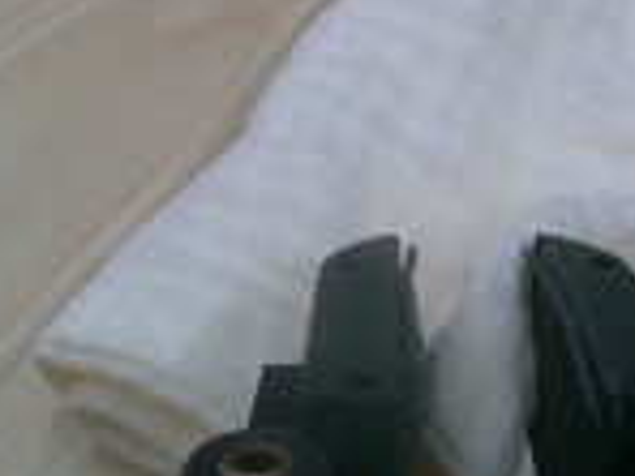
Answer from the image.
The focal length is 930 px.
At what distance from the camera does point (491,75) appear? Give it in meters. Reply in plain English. It's roughly 0.151 meters from the lens.
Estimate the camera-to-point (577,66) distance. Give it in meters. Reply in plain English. About 0.160 meters from the camera.
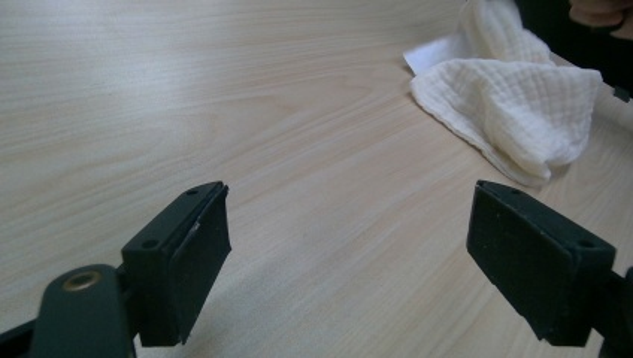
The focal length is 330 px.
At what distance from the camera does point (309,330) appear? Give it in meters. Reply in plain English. It's roughly 0.136 meters from the lens.
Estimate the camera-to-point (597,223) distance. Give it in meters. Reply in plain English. About 0.241 meters from the camera.
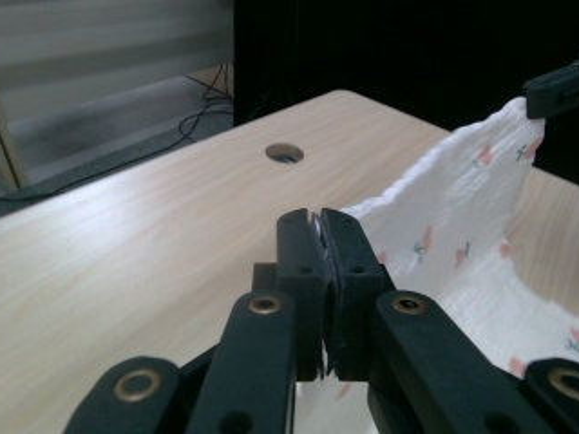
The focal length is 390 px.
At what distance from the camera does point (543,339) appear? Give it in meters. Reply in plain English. It's roughly 0.318 meters from the lens.
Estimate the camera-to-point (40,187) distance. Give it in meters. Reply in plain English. About 1.375 meters from the camera.
